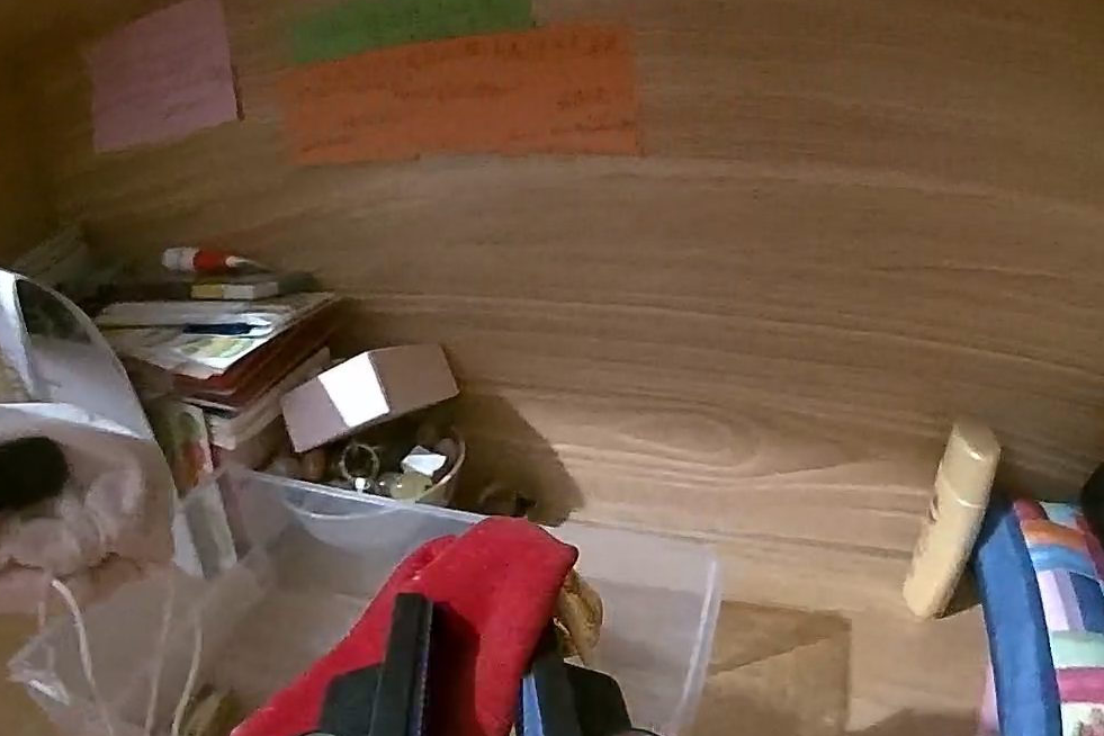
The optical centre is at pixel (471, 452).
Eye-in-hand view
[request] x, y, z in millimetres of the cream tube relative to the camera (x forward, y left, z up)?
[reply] [260, -225, -34]
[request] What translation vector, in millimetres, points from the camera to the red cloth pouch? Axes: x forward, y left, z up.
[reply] [112, -4, -23]
